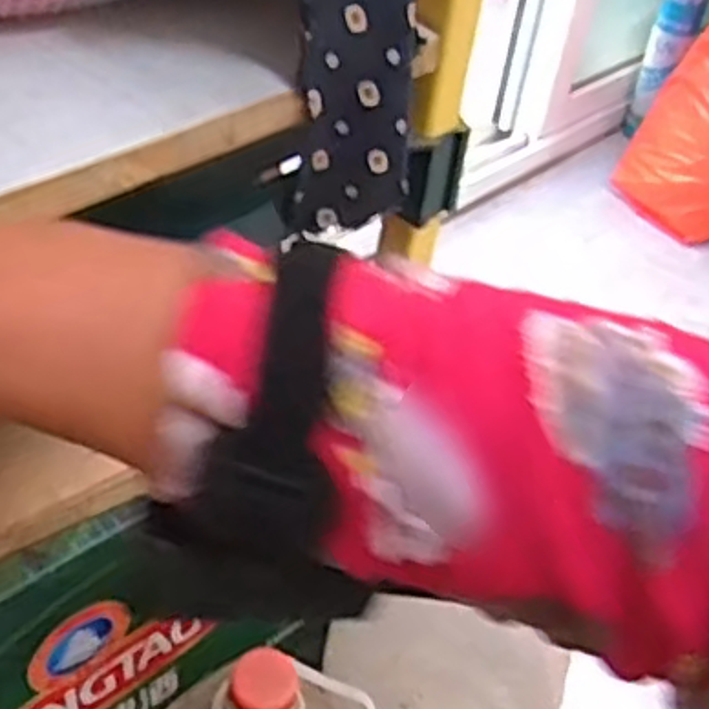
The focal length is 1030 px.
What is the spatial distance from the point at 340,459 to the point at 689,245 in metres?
1.21

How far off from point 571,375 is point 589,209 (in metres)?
1.21

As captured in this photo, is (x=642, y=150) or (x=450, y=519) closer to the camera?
(x=450, y=519)

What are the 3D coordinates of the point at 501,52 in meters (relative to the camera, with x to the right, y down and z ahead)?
(0.203, -0.417, 1.403)

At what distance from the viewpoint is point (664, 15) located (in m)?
1.44

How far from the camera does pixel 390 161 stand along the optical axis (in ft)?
1.41

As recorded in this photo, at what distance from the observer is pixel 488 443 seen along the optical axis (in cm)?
22.4

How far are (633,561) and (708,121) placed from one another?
1.17m

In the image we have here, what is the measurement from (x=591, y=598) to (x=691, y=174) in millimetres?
1172

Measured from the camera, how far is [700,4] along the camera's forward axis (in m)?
1.37

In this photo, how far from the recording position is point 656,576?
0.752ft

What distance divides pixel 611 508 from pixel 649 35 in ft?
4.57

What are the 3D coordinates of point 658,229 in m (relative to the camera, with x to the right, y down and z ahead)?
(0.406, -0.167, 1.353)

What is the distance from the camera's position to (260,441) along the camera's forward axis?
23.5 centimetres

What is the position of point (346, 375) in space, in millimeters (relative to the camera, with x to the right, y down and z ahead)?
(-2, 5, 227)

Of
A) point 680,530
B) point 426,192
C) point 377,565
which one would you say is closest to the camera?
point 680,530

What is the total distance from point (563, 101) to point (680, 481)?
4.155ft

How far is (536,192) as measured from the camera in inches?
55.38

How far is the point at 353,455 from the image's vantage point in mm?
229

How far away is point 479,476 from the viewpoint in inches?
8.96

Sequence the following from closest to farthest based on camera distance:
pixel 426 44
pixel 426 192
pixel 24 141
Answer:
1. pixel 24 141
2. pixel 426 44
3. pixel 426 192

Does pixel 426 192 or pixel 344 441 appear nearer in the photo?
pixel 344 441

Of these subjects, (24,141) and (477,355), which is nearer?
(477,355)
